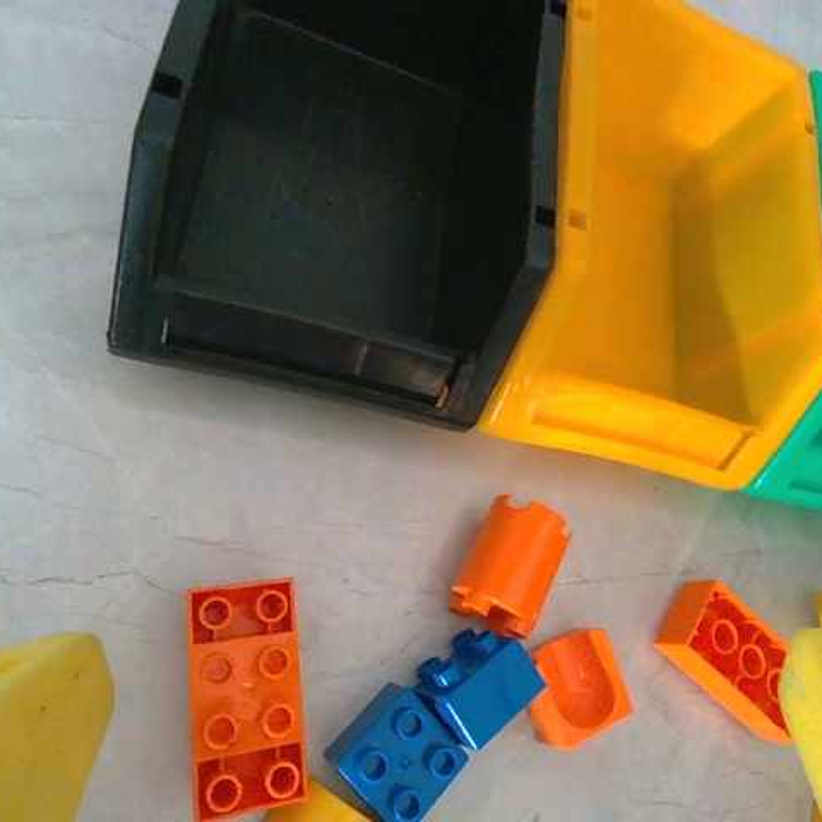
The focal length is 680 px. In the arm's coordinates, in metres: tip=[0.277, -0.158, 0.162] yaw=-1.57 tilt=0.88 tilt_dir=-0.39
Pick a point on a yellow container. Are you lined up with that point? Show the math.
Yellow container: at (679, 346)
Going straight down, the gripper lands at: (270, 657)
Offset right in the picture ≈ 0.180 m
Offset up in the picture ≈ 0.135 m
Picture right, in the arm's axes = (cos(yaw), sin(yaw)) = (cos(-1.57), sin(-1.57)) = (0.001, -1.000)
Picture up, in the arm's axes = (-sin(yaw), cos(yaw)) = (1.000, 0.001)
Move = offset right × picture right + offset up × picture up = 0.180 × (0.001, -1.000) + 0.135 × (1.000, 0.001) = (0.135, -0.180) m
New position = tip + move = (0.277, -0.158) + (0.135, -0.180) = (0.412, -0.338) m
Distance to move = √(0.135² + (-0.180)²) = 0.225 m
Lined up (within 0.02 m)? 0.225 ≥ 0.02, so no
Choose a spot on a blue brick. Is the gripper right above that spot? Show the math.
Blue brick: at (476, 689)
Going straight down, the gripper lands at: (270, 657)
Offset right in the picture ≈ 0.062 m
Offset up in the picture ≈ -0.010 m
Picture right, in the arm's axes = (cos(yaw), sin(yaw)) = (cos(-1.57), sin(-1.57)) = (0.001, -1.000)
Picture up, in the arm's axes = (-sin(yaw), cos(yaw)) = (1.000, 0.001)
Move = offset right × picture right + offset up × picture up = 0.062 × (0.001, -1.000) + (-0.010) × (1.000, 0.001) = (-0.010, -0.062) m
New position = tip + move = (0.277, -0.158) + (-0.010, -0.062) = (0.267, -0.220) m
Distance to move = √((-0.010)² + (-0.062)²) = 0.063 m
Lined up (within 0.02 m)? 0.063 ≥ 0.02, so no
